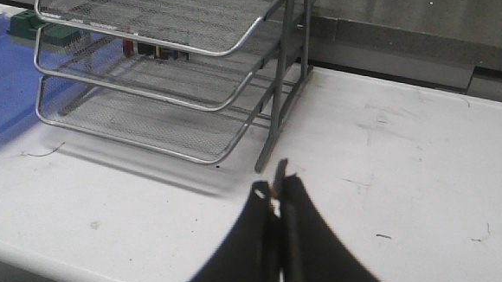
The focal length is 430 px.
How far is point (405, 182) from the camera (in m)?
0.513
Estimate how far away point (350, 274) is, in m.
0.070
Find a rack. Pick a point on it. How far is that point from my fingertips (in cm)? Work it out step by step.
Where the fingertips would meet: pixel (281, 212), depth ≈ 11.7 cm
Rack: pixel (193, 21), depth ≈ 48.9 cm
Ahead = object depth − fingertip depth = 48.9 − 11.7 = 37.2 cm
Right of the fingertips ≈ -9.2 cm
Down from the fingertips ≈ -11.7 cm
Straight-line distance = √(ahead² + right² + down²) = √(37.2² + (-9.2)² + (-11.7)²) = 40.1 cm
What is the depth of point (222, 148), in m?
0.529
